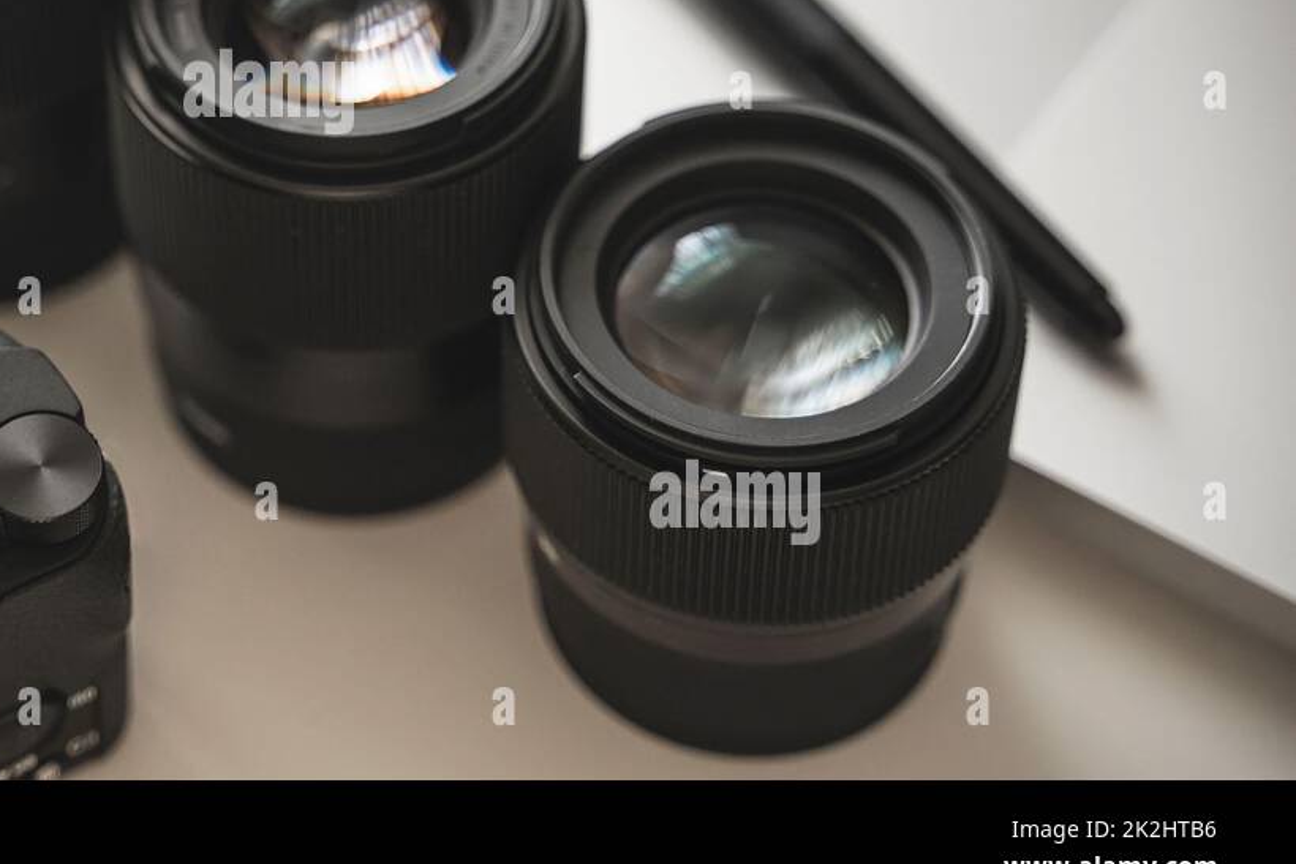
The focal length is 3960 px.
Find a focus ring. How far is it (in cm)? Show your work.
Location: (759, 558)
Edge pixels: (528, 509), (985, 522)
Span in pixels = sqrt((985 - 528)^2 + (522 - 509)^2) = 457 px
True span: about 6.2 cm
Distance from the camera = focal length * true span / span in pixels = 3960 * 6.2 / 457 = 53.7 cm
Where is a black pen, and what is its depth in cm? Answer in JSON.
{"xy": [789, 18], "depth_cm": 61.8}
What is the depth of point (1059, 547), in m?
0.593
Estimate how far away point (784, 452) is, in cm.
52.3
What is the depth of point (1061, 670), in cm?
58.2
